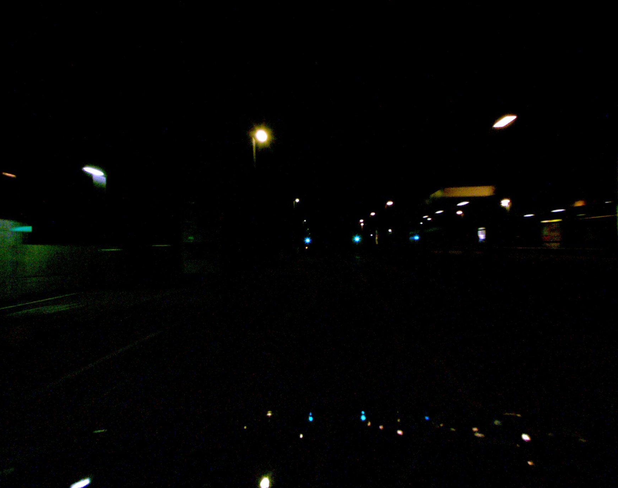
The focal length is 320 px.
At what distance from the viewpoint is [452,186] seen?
529 inches

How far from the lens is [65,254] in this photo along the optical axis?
1212 cm

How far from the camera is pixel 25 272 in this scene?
1122 centimetres

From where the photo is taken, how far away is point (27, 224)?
24.4 meters

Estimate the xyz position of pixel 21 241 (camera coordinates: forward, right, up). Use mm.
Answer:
(9272, -7502, 52)

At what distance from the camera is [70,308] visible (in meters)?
9.04

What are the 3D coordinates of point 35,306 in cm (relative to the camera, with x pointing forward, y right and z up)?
(954, -737, -172)

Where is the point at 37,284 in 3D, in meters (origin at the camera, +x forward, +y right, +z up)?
(11.45, -8.78, -1.33)

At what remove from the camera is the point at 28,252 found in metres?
11.3

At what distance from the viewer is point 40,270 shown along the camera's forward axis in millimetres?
11528

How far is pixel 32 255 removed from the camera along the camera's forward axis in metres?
11.4

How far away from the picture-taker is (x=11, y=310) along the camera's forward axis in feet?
29.6
